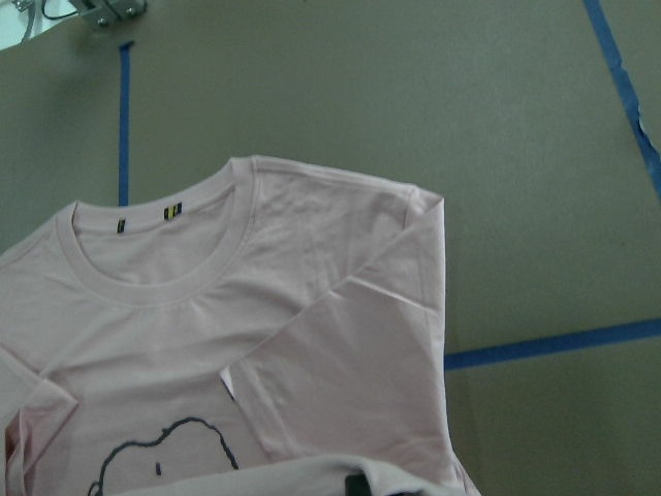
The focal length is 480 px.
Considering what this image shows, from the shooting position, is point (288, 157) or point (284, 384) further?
point (288, 157)

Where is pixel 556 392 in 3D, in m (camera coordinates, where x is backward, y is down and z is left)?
(-0.286, 0.087, -0.134)

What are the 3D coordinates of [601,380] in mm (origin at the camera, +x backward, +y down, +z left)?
(-281, 79, -159)

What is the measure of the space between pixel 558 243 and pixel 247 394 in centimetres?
23.3

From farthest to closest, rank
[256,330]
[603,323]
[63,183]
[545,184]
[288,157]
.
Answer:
[63,183], [288,157], [256,330], [545,184], [603,323]

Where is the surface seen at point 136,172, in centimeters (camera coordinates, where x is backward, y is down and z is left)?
(-42.1, -6.6, 17.2)

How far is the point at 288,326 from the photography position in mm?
341

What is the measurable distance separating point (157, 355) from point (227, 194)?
13.6 centimetres

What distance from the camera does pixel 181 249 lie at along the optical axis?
0.385m

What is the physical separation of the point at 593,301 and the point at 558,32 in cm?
20.1

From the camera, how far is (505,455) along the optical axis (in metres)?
0.283

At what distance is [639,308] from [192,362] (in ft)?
0.985

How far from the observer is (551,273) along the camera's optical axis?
306 millimetres

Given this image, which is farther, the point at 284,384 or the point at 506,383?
the point at 284,384

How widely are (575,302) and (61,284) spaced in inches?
15.61

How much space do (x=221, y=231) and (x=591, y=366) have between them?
273 mm

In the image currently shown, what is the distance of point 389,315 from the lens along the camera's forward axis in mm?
320

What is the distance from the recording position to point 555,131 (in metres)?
0.332

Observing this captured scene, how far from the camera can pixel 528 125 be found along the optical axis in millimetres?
339

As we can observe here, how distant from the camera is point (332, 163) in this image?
371 millimetres

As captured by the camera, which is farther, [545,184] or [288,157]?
[288,157]

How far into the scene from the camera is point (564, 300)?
11.79 inches

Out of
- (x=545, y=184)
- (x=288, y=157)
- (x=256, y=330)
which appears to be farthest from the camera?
(x=288, y=157)
